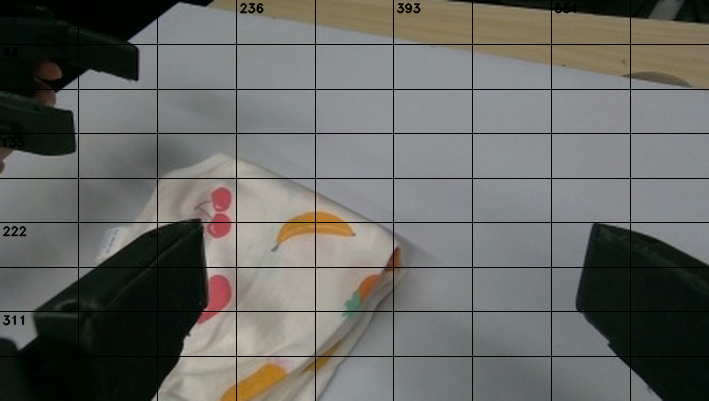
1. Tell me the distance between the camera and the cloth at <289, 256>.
20.8 cm
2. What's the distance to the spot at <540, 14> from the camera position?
33.2 cm
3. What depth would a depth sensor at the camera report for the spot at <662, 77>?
25.4 cm
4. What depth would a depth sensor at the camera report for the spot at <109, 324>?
5.6 cm
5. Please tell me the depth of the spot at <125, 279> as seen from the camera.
6.2 cm
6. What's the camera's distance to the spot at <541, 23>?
32.4 cm
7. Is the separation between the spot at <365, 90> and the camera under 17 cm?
no
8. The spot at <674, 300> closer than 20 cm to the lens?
yes
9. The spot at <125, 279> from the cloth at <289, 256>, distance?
14.6 cm
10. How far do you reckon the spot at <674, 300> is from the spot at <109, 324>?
9.1 cm
